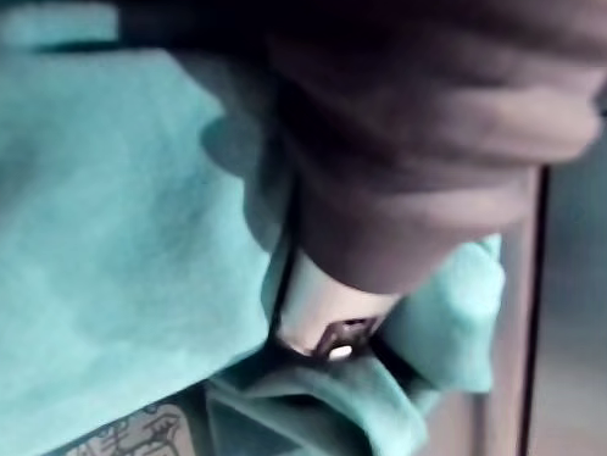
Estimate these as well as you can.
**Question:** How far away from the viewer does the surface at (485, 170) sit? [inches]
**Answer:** Maybe 2.3 inches.

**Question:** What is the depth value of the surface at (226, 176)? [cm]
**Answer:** The depth is 6.8 centimeters.

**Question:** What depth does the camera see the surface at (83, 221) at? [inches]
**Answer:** Its depth is about 2.4 inches.

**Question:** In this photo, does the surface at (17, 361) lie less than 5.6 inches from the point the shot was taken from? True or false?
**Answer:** true

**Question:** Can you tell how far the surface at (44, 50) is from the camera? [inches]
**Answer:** Close to 2.2 inches.

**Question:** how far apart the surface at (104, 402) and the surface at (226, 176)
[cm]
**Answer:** ~5.1 centimeters

